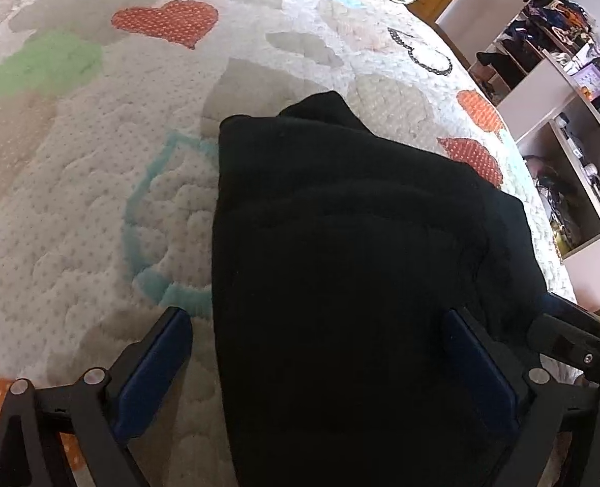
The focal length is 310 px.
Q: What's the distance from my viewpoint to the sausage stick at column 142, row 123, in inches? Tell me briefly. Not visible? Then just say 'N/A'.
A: N/A
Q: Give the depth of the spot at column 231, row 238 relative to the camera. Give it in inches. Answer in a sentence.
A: The camera is separated from the spot at column 231, row 238 by 4.5 inches.
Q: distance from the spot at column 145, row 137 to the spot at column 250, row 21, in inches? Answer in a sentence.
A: The real-world distance between the spot at column 145, row 137 and the spot at column 250, row 21 is approximately 6.8 inches.
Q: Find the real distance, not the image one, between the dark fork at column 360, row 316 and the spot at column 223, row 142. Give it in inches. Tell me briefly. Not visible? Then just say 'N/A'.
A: N/A
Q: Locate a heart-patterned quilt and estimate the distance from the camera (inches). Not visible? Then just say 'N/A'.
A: column 79, row 152, 4.7 inches
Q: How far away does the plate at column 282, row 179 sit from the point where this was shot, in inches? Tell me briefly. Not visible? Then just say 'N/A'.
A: N/A
